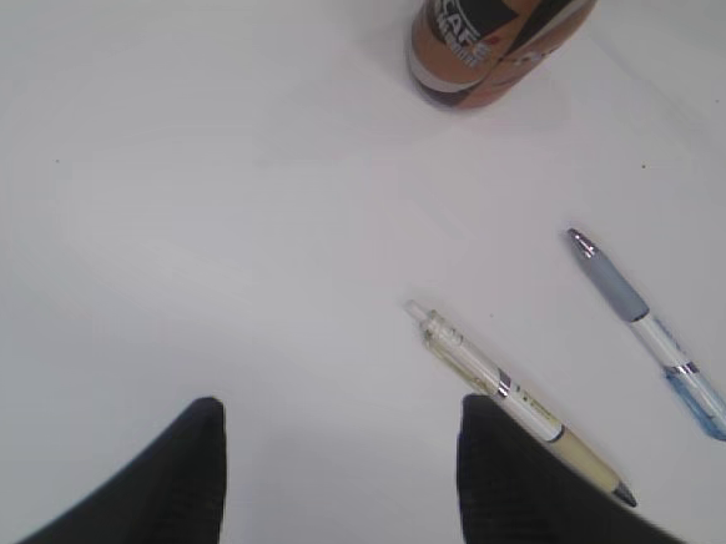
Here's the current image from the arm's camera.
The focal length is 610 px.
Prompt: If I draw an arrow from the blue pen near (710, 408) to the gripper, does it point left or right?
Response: left

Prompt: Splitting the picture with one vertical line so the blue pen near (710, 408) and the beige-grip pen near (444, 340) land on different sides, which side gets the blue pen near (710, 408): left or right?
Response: right

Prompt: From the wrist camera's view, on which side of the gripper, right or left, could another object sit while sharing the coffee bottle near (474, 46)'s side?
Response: right

